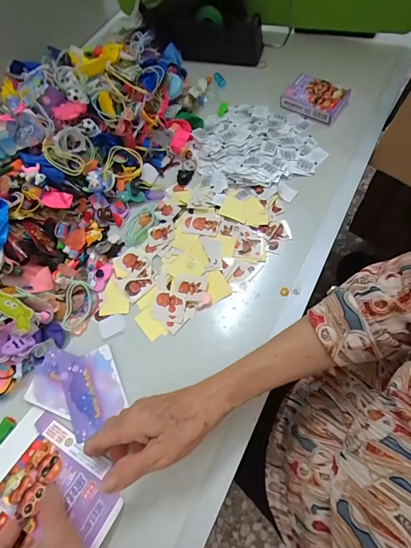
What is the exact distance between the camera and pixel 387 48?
0.62 m

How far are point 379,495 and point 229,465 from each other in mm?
175

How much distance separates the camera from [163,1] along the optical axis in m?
0.57

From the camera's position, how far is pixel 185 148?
521mm

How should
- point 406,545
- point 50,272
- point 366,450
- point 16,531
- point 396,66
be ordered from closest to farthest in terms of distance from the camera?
point 406,545 < point 366,450 < point 16,531 < point 50,272 < point 396,66

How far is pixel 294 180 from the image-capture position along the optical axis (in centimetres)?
49.0

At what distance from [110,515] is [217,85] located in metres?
0.62

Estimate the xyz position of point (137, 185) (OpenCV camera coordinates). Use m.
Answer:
(-0.102, -0.133, 0.502)

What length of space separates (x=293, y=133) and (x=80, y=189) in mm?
341

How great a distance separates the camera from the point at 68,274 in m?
0.45

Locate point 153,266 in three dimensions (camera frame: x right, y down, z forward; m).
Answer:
(-0.070, -0.011, 0.458)

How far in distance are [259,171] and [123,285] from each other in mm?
252

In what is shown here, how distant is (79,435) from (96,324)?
0.12 metres

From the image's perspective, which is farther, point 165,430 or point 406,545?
point 165,430

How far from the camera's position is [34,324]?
42.8 centimetres

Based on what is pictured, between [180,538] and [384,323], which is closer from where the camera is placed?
[384,323]

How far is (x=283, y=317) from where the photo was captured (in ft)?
1.38

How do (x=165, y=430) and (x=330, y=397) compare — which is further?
(x=330, y=397)

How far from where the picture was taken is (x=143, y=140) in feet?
1.71

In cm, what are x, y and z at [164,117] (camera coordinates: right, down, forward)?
(-6.7, -25.6, 54.1)

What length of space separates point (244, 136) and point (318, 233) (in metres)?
0.19

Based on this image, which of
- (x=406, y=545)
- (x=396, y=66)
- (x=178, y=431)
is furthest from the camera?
(x=396, y=66)

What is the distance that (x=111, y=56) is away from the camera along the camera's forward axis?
19.14 inches
